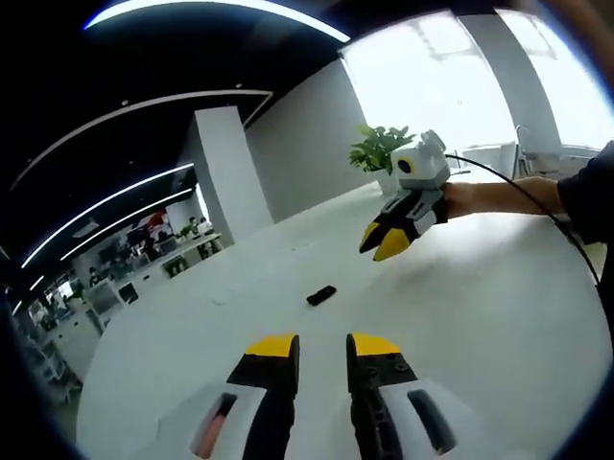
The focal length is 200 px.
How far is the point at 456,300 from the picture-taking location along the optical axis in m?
0.174

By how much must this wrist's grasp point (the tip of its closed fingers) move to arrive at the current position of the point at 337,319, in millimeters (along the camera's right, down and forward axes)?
(29, 44, 98)

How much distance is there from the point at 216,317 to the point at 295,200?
147.41 inches

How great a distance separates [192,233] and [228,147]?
6.061 feet

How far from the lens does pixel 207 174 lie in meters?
3.027

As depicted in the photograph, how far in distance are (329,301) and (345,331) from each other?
0.220 feet

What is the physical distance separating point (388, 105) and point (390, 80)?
0.394 meters

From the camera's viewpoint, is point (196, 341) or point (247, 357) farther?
point (196, 341)

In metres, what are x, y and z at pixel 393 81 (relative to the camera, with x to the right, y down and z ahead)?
(1.068, -2.114, 1.968)

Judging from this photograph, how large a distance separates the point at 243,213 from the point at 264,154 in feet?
4.900

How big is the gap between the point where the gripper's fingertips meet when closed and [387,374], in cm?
6.8

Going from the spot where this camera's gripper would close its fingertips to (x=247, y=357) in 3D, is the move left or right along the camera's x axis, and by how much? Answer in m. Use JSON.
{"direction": "left", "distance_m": 0.028}

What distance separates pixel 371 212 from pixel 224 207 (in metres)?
3.043

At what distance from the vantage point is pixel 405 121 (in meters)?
2.178

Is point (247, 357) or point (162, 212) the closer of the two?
point (247, 357)

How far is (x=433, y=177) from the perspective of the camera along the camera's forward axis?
230mm

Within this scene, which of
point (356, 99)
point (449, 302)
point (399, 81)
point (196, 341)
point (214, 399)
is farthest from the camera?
point (356, 99)

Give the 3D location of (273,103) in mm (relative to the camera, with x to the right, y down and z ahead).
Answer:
(-832, -2778, 3419)

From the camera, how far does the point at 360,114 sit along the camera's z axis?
8.300ft

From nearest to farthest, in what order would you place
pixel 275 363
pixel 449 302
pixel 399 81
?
pixel 275 363 → pixel 449 302 → pixel 399 81

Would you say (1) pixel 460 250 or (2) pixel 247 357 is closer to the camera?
(2) pixel 247 357

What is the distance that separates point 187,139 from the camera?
3117 mm

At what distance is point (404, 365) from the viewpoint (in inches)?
2.69

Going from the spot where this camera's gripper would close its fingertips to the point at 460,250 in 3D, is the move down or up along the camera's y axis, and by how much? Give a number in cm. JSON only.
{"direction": "up", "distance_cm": 3.2}

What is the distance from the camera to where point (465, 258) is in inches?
9.16

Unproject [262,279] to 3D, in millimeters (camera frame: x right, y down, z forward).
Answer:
(-109, 85, 409)

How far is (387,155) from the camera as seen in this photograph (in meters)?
0.876
